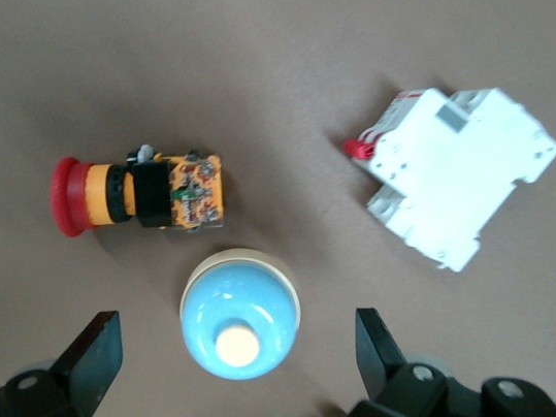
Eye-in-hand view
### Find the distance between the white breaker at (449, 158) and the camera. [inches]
7.0 inches.

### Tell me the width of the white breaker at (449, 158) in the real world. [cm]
6.7 centimeters.

